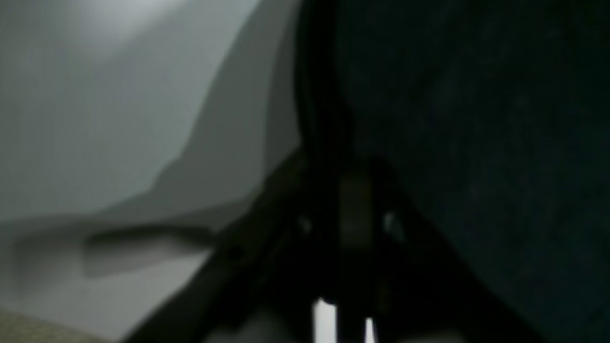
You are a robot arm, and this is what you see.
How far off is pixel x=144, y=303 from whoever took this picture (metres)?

0.124 metres.

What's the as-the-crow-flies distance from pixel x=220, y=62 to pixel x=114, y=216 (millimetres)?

48 millimetres.

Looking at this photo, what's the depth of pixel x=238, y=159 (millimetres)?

125 millimetres.

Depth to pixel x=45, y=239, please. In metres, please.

0.116 metres.

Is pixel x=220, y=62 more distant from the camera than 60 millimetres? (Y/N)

Y.

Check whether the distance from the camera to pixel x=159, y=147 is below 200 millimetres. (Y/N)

Y.

